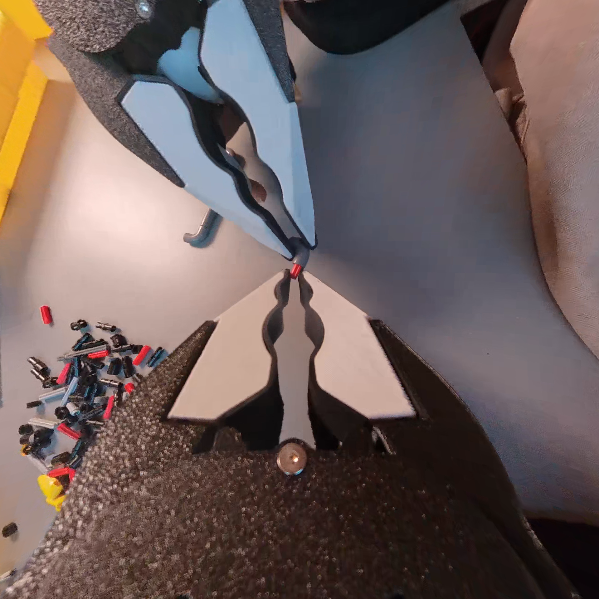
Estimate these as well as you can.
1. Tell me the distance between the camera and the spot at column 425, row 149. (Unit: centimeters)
18.8 centimeters.
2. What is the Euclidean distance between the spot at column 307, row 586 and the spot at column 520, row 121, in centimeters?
27.5 centimeters.
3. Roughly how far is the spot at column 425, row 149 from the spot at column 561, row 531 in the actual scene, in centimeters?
24.3 centimeters.
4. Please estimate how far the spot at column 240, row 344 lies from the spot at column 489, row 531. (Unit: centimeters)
7.2 centimeters.
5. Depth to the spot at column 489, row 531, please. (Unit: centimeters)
4.3 centimeters.
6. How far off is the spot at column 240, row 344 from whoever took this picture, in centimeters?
8.6 centimeters.
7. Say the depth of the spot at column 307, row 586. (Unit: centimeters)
3.7 centimeters.
